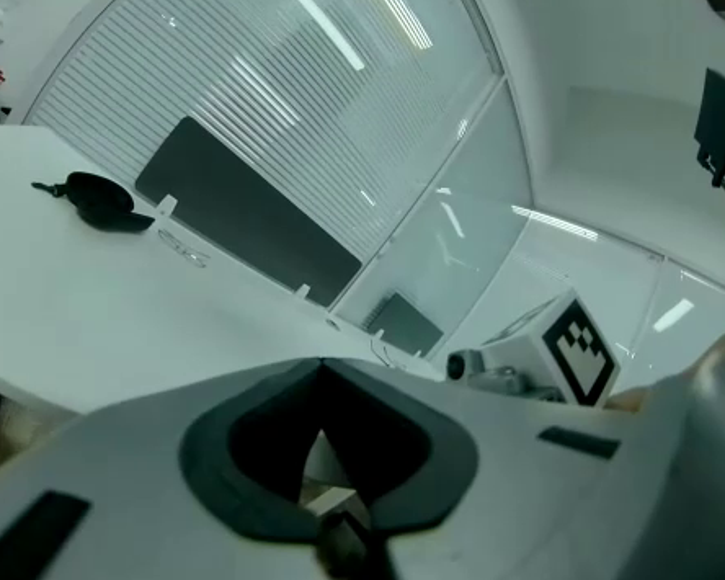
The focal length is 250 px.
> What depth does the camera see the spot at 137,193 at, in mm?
421mm
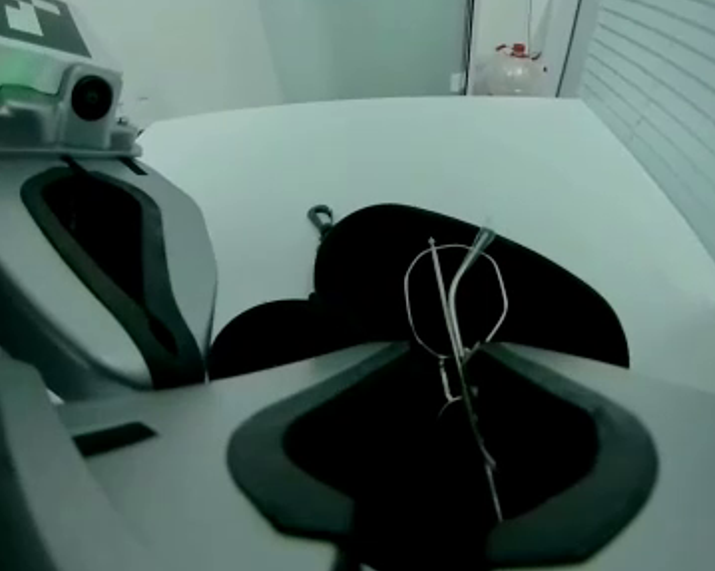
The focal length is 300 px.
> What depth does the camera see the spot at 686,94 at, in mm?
108mm
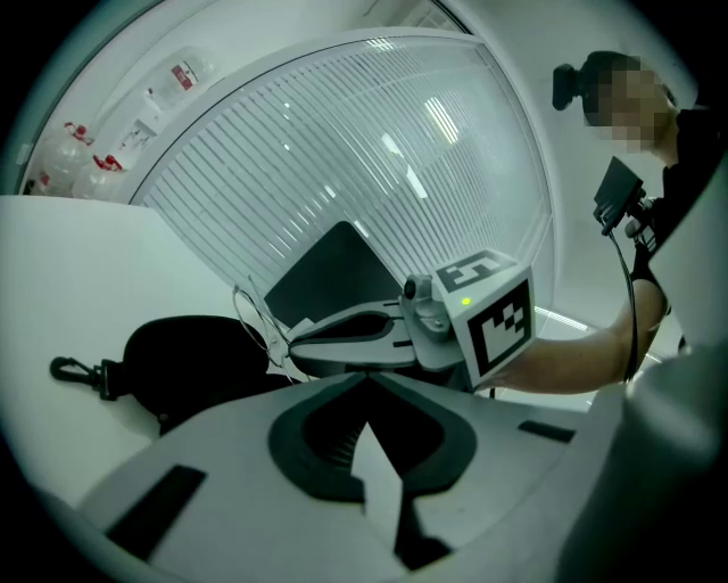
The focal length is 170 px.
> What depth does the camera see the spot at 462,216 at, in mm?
488mm
